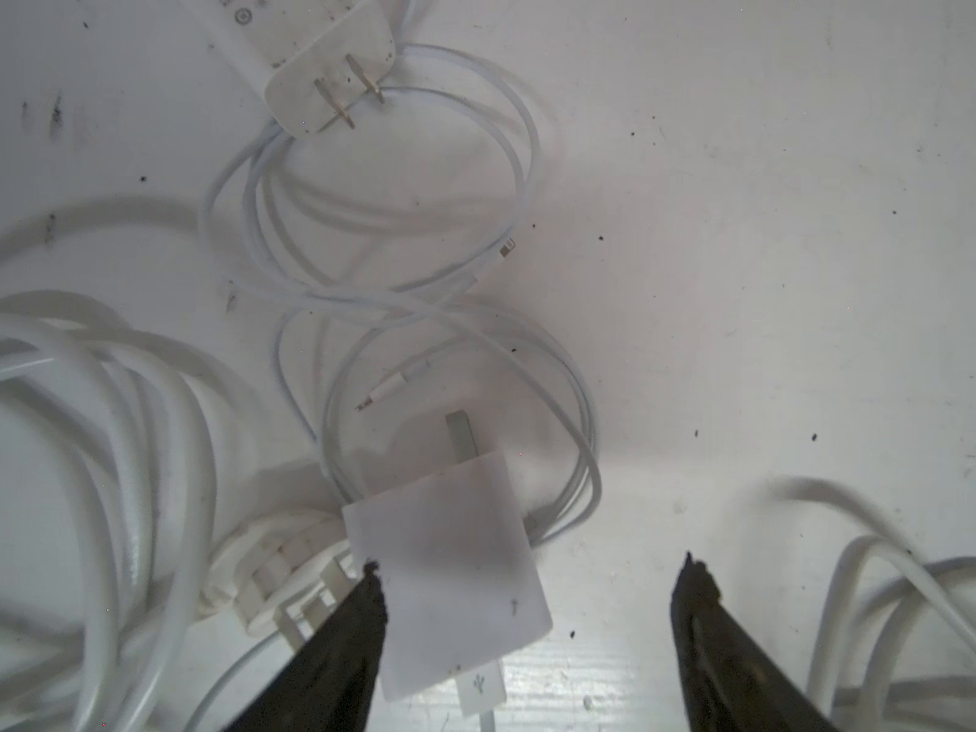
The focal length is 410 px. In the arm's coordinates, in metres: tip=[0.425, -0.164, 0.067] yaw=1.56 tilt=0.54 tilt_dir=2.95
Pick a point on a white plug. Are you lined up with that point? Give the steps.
White plug: at (314, 52)
Where the gripper would land: (512, 552)
Offset right in the image ≈ -0.058 m
Offset up in the image ≈ 0.138 m
Image right, in the arm's axes = (cos(yaw), sin(yaw)) = (cos(1.56), sin(1.56)) = (0.011, 1.000)
Image up, in the arm's axes = (-sin(yaw), cos(yaw)) = (-1.000, 0.011)
Move = offset right · image right + offset up · image up = -0.058 · (0.011, 1.000) + 0.138 · (-1.000, 0.011) = (-0.139, -0.056) m
Goal = tip + move = (0.425, -0.164) + (-0.139, -0.056) = (0.286, -0.220) m
Distance to move = √((-0.139)² + (-0.056)²) = 0.150 m
Lined up (within 0.02 m)? 0.150 ≥ 0.02, so no
